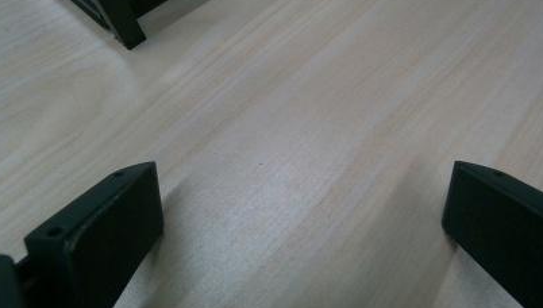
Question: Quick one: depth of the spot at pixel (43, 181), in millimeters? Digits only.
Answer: 137

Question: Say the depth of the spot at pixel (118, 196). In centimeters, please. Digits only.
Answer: 7.0

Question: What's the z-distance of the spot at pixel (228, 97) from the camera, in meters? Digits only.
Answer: 0.151

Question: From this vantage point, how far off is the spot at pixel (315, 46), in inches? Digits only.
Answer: 6.4

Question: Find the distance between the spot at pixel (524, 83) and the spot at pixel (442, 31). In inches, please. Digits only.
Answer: 2.0

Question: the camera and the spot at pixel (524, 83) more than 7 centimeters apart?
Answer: Yes.

